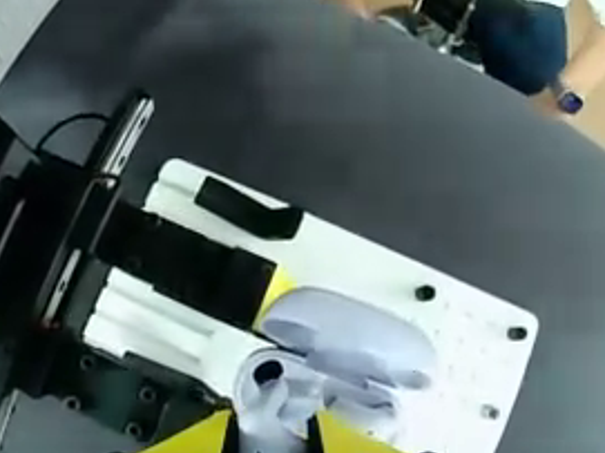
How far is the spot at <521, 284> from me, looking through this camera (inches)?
13.2 inches
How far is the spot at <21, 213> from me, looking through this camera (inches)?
4.8 inches
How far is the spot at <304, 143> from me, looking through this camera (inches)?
13.5 inches
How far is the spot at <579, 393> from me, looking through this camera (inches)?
12.6 inches
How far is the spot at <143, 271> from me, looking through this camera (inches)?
5.3 inches
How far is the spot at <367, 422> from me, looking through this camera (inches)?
4.6 inches
